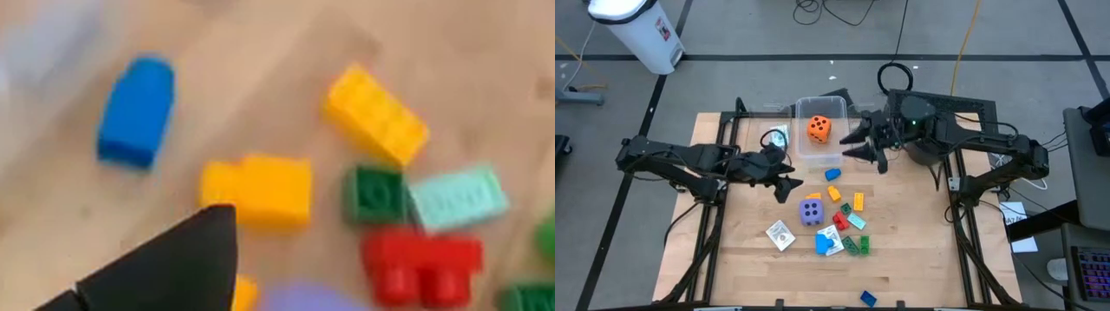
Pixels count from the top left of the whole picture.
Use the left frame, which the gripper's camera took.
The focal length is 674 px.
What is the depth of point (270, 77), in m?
0.424
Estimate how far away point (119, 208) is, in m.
0.354
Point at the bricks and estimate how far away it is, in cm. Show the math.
Position in the image: (377, 115)
Opposite edges: (335, 84), (414, 154)
Span in the image = √((414 - 335)² + (154 - 84)²) = 106 px
Real span ≈ 6.5 cm
Distance = focal length · real span / span in the image = 674 · 6.5 / 106 = 41.3 cm
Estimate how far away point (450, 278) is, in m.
0.376
